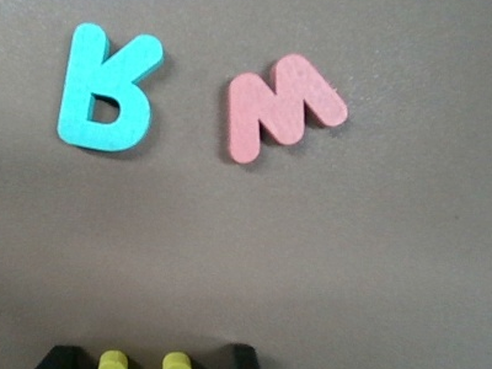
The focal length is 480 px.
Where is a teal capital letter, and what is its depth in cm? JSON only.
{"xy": [96, 74], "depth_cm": 13.4}
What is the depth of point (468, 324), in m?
0.153
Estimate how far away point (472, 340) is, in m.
0.154
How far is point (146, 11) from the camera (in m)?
0.139
